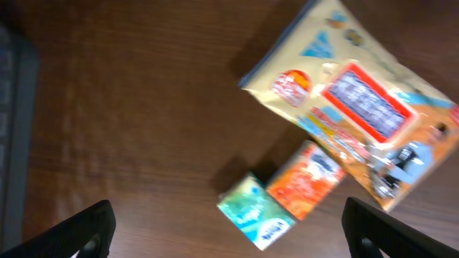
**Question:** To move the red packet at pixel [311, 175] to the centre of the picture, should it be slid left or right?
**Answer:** left

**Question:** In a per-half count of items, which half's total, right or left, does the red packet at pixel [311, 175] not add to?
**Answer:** left

